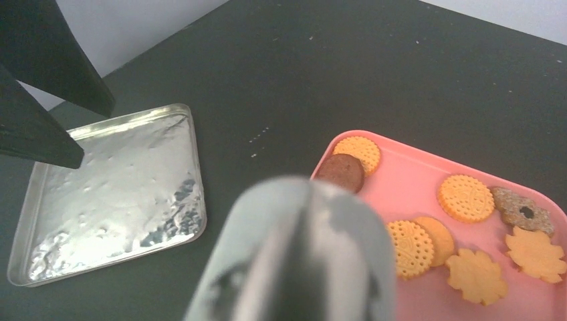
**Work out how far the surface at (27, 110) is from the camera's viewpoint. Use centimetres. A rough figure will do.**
12cm

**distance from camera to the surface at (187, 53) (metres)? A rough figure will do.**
0.45m

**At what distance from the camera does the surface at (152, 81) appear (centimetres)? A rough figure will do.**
41cm

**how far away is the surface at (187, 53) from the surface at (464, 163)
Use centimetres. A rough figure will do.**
40cm

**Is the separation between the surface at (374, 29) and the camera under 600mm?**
yes

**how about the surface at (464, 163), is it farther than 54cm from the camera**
no

